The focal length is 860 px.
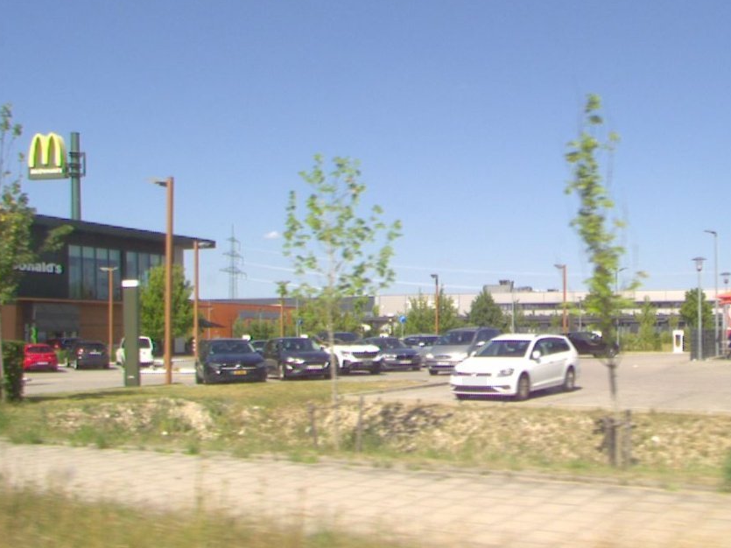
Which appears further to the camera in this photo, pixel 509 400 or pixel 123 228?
pixel 123 228

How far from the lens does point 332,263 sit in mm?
15369

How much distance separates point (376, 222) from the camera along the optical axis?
52.4 feet

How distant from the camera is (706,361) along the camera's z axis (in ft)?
109

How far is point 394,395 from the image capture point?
21.8 m

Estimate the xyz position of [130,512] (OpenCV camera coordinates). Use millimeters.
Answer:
(-1898, 1881, 7255)

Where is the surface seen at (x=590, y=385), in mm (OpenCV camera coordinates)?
(6356, 3008, 23531)

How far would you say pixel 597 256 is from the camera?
11804 millimetres

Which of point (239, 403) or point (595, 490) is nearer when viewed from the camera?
point (595, 490)

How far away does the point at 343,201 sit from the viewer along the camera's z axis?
1519 centimetres

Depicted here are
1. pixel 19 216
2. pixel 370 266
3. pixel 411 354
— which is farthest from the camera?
pixel 411 354

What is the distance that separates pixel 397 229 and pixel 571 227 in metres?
3.82

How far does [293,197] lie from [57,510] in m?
9.34

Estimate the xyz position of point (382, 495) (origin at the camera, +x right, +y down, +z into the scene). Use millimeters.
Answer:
(160, 1973, 7880)

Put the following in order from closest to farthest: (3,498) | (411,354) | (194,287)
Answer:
(3,498)
(411,354)
(194,287)

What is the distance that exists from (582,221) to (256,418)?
9.84 m

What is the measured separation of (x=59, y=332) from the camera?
208ft

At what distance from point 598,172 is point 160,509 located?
7.80 metres

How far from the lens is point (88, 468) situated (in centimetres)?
1041

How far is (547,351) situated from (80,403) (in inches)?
421

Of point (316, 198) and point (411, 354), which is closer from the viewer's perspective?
point (316, 198)

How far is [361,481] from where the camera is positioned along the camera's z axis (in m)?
8.63

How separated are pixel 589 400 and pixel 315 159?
8.41 m
